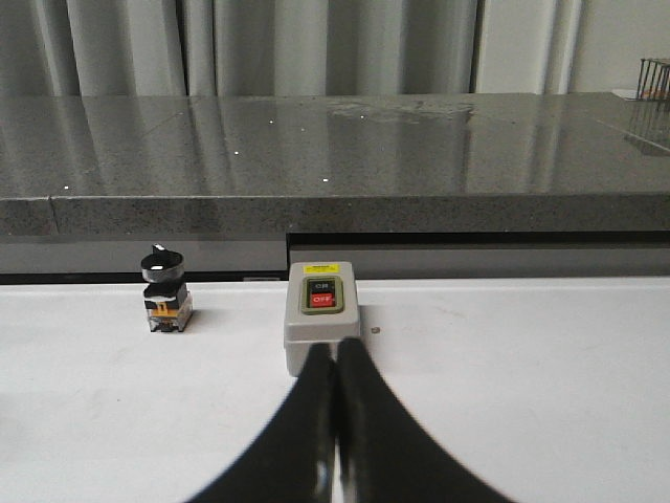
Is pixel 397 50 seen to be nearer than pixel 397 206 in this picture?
No

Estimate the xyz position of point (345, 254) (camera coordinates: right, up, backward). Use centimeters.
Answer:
(1.5, -1.5, -53.6)

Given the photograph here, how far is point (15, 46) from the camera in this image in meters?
1.07

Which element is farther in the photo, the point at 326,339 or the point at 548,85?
the point at 548,85

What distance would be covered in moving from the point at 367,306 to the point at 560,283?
20.4 cm

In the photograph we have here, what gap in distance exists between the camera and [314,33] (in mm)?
1054

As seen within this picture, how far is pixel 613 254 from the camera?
53.2 centimetres

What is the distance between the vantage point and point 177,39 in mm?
1038

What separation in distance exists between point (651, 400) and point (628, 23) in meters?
0.90

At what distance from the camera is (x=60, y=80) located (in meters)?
1.07

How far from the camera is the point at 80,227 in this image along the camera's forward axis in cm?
50.7

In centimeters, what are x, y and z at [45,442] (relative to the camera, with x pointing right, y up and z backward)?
(-19.0, -13.5, -34.5)

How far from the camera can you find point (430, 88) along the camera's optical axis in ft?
3.66

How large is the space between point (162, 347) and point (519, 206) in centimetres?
35.0

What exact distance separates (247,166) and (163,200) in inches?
5.05

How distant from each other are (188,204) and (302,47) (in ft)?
2.26

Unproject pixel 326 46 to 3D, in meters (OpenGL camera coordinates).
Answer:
(-0.011, 0.392, -1.054)

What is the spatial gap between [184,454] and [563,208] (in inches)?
15.43

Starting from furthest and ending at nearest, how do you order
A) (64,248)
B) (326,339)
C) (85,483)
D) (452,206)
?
(64,248), (452,206), (326,339), (85,483)

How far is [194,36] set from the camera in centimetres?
102.2

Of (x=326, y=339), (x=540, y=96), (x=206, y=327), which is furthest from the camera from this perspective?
(x=540, y=96)

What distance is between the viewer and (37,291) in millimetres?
525

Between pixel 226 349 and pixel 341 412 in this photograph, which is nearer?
pixel 341 412
